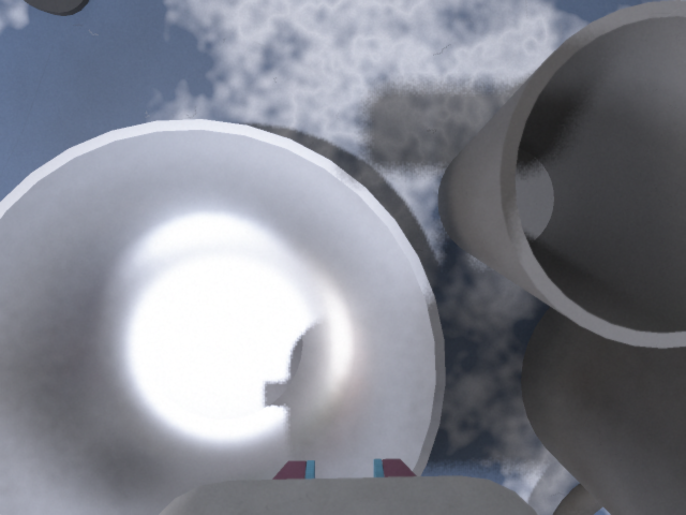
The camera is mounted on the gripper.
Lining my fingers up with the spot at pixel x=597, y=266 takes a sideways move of 75 millimetres right.
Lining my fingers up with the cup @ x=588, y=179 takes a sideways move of 83 millimetres right.
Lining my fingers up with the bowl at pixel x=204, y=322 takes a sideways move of 53 millimetres left.
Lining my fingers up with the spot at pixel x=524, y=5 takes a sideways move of 69 millimetres right.
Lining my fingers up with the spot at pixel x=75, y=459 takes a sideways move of 94 millimetres left.
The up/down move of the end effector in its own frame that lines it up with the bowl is 32 millimetres up.
